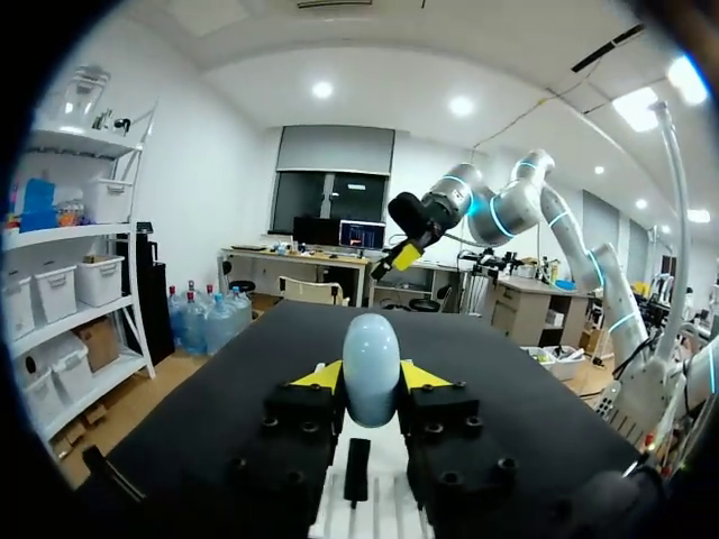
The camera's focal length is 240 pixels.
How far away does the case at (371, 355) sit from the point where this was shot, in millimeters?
87

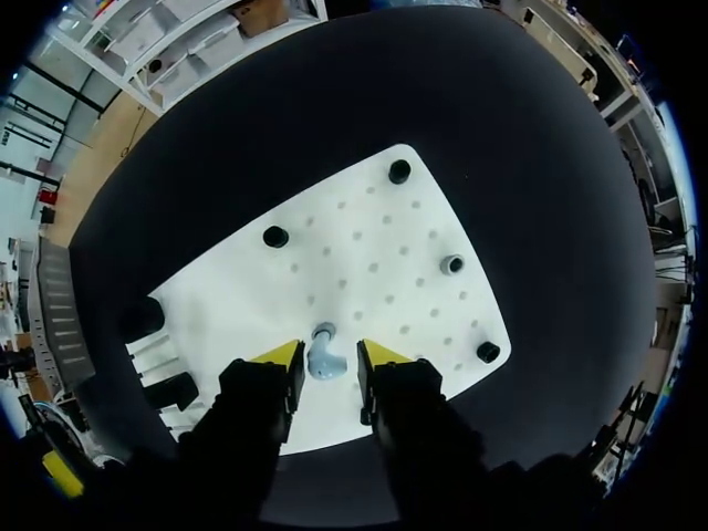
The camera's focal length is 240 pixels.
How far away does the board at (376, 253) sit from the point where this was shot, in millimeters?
129

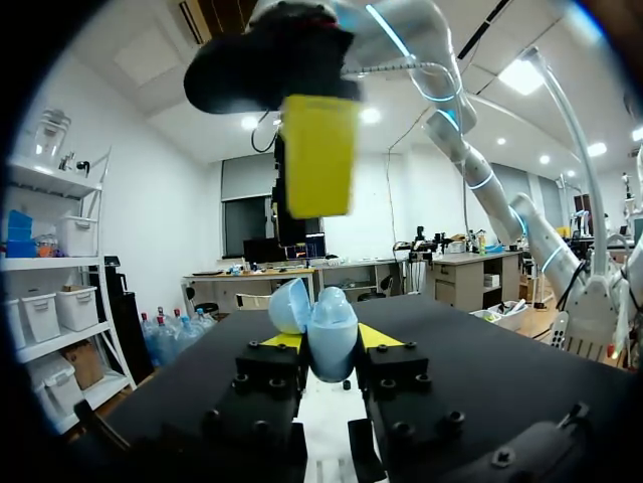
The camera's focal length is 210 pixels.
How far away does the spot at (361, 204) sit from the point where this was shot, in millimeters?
2937

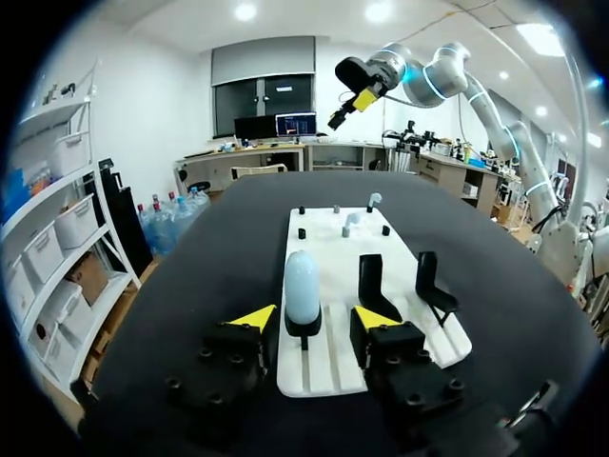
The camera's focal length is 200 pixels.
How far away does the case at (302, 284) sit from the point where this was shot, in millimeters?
125

